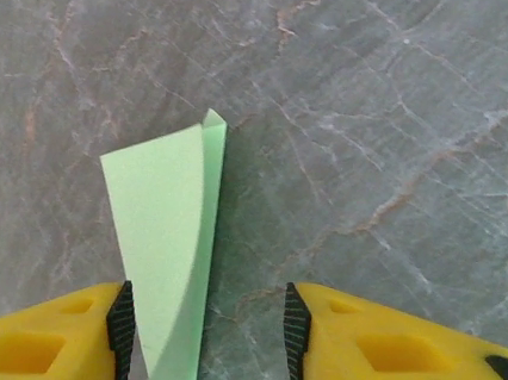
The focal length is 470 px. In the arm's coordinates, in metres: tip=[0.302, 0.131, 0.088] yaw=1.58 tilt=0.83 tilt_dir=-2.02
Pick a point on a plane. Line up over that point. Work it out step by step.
Plane: pixel (168, 230)
Going straight down, the gripper lands at: (374, 223)
Offset right in the picture ≈ -0.092 m
Offset up in the picture ≈ -0.023 m
Picture right, in the arm's axes = (cos(yaw), sin(yaw)) = (cos(1.58), sin(1.58)) = (-0.009, 1.000)
Picture up, in the arm's axes = (-sin(yaw), cos(yaw)) = (-1.000, -0.009)
Move = offset right × picture right + offset up × picture up = -0.092 × (-0.009, 1.000) + (-0.023) × (-1.000, -0.009) = (0.024, -0.092) m
Target = tip + move = (0.302, 0.131) + (0.024, -0.092) = (0.326, 0.039) m
Distance to move = √(0.024² + (-0.092)²) = 0.095 m
Lined up already (within 0.02 m)? 0.095 ≥ 0.02, so no
